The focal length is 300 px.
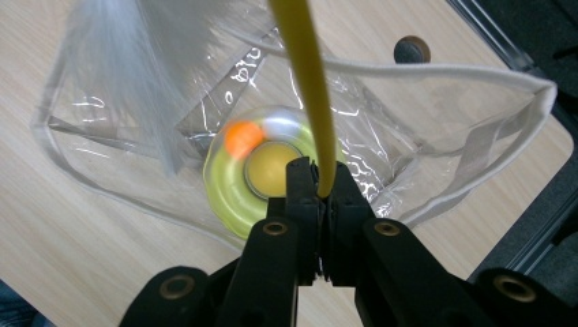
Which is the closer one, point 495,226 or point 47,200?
point 47,200

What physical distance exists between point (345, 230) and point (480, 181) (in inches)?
4.69

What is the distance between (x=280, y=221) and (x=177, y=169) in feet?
0.943

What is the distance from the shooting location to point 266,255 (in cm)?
6.5

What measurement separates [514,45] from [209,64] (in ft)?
4.134

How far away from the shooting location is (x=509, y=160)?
6.15 inches

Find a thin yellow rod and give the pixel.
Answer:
(308, 75)

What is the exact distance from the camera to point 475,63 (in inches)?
15.15

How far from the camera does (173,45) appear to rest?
0.339 metres

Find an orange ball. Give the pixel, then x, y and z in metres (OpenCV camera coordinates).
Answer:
[243, 136], at (-0.025, -0.015, 0.164)

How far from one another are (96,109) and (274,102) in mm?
201

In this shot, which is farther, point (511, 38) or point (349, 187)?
point (511, 38)

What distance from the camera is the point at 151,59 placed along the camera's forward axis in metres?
0.336

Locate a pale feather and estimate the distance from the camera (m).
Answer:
[128, 61], 0.333 m

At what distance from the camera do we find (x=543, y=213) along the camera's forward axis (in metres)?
1.110

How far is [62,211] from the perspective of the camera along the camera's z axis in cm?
32.5

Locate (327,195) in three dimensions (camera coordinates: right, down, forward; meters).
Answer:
(0.012, 0.009, 0.089)

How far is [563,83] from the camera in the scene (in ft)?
3.708

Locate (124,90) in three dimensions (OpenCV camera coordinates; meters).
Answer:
(-0.184, -0.083, 0.333)

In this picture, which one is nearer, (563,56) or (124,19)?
(124,19)
